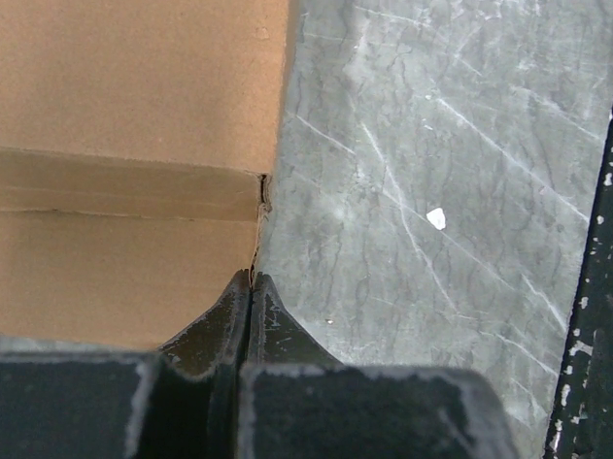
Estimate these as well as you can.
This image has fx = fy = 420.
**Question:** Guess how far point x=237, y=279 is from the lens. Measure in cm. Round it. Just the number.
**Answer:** 13

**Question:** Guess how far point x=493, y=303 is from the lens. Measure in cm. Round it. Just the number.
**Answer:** 20

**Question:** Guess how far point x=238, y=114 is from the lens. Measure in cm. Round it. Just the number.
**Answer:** 12

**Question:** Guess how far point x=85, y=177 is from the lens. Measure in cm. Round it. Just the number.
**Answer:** 13

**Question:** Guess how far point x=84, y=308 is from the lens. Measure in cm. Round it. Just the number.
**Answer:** 17

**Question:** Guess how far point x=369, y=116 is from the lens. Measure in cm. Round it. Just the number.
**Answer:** 20

